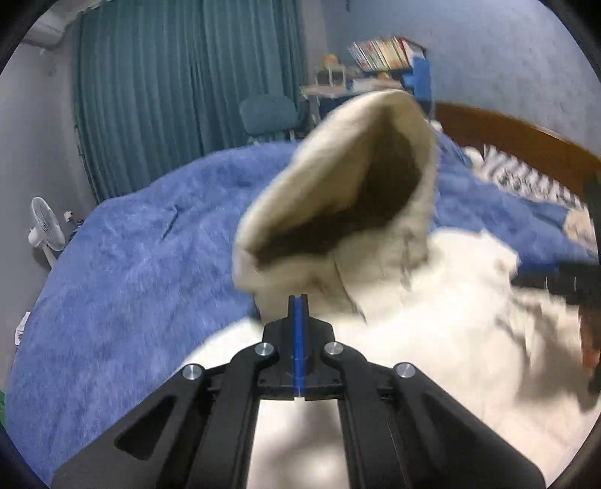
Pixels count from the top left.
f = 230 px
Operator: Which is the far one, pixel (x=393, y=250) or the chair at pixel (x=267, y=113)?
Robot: the chair at pixel (x=267, y=113)
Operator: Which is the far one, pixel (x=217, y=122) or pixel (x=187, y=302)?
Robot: pixel (x=217, y=122)
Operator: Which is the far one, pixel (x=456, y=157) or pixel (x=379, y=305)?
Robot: pixel (x=456, y=157)
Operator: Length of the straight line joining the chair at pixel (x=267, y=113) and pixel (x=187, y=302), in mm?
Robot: approximately 1187 millimetres
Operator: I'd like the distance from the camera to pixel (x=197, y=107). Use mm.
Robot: approximately 1574 millimetres
